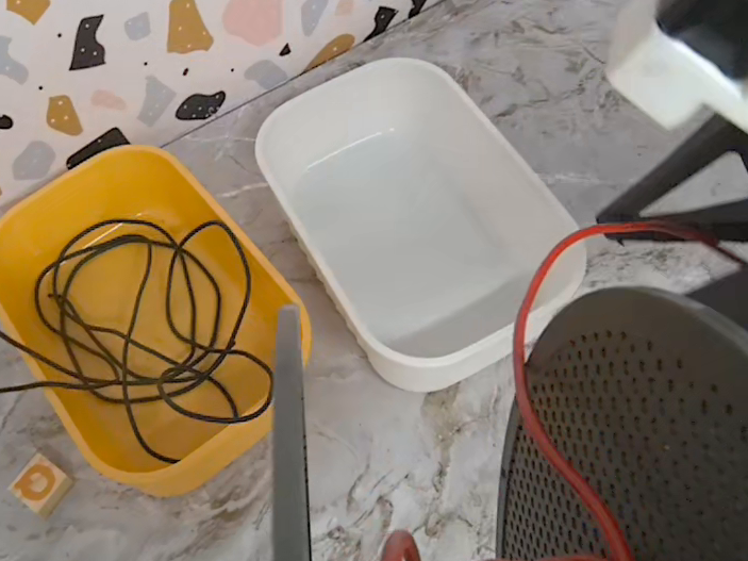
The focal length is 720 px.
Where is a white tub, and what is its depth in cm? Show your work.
Location: (422, 211)
Opposite edges: (319, 275), (518, 155)
Apparent size = √((518 - 319)² + (275 - 155)²) = 232 px
Physical size ≈ 16.6 cm
Distance = focal length × physical size / apparent size = 720 × 16.6 / 232 = 51.5 cm
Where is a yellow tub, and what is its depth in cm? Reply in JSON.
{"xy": [131, 180], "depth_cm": 56.0}
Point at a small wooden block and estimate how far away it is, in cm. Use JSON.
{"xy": [39, 485], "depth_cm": 48.1}
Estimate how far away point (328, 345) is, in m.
0.53
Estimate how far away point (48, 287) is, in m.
0.56
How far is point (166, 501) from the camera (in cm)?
48.3
